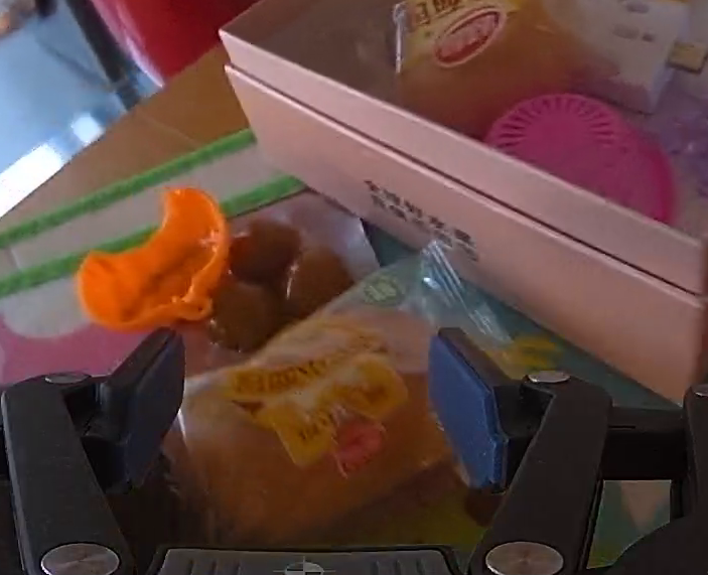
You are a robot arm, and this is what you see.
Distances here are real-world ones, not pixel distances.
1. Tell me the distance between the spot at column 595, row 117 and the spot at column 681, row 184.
approx. 4.3 centimeters
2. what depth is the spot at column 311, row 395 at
approx. 17.8 centimeters
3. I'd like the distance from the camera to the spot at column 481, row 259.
approx. 23.2 centimeters
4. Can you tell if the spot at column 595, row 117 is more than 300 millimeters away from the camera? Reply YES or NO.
NO
